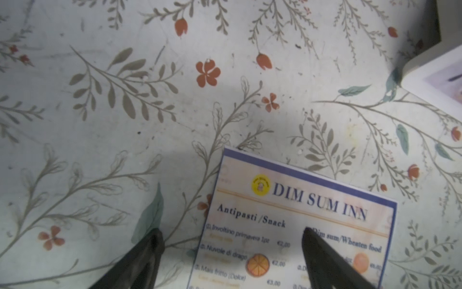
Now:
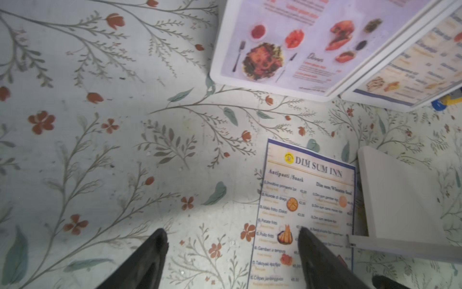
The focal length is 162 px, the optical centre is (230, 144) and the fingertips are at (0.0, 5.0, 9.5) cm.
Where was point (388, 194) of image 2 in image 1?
out of view
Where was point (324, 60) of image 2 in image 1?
out of view
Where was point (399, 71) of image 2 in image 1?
out of view
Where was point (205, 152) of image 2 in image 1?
[361, 175]
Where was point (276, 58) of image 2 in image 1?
out of view
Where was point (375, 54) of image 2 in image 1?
out of view
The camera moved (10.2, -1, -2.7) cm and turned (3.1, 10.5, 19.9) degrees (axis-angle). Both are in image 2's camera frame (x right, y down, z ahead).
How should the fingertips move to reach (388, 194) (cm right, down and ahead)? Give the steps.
In image 1: out of view, so can't triangulate
Estimated depth: about 22.3 cm
Right of the camera: about 21.8 cm
Down from the camera: about 6.6 cm
Offset = (right, down, depth) - fingertips = (21.8, 6.6, 22.3) - (0.0, 5.0, 9.5) = (21.8, 1.6, 12.8) cm
If I closed now, would that point be between the fingertips? no
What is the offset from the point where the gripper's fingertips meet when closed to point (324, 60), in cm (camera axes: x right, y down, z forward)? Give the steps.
In image 1: out of view, so can't triangulate
Estimated depth: about 15.6 cm
Right of the camera: about 9.0 cm
Down from the camera: about -7.5 cm
Offset = (right, down, depth) - fingertips = (9.0, -7.5, 15.6) - (0.0, 5.0, 9.5) = (9.0, -12.5, 6.1) cm
If I closed now, would that point be between the fingertips? no
